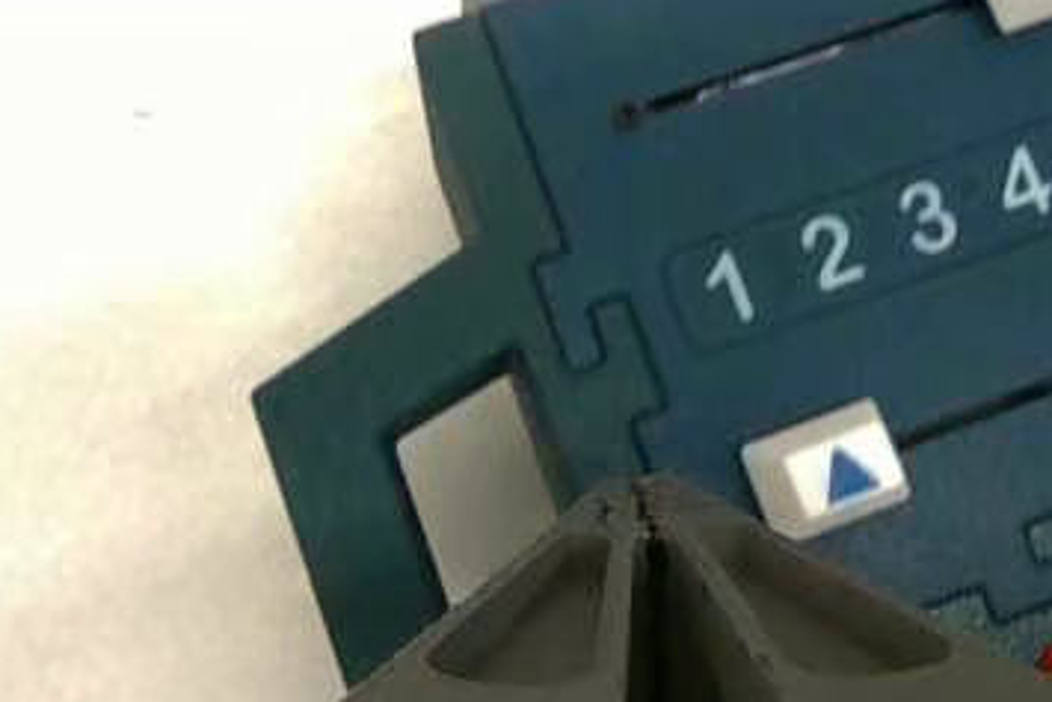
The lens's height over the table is 26.1cm.
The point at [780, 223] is 8.7cm above the table.
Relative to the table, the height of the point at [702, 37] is 8.7cm.
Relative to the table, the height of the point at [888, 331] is 8.8cm.
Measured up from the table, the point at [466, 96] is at 8.7cm.
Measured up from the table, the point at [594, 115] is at 8.7cm.
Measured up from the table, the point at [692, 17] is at 8.7cm.
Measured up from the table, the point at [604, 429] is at 8.8cm.
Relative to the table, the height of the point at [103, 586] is 0.0cm.
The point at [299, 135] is 0.0cm above the table.
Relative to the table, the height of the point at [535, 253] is 8.7cm.
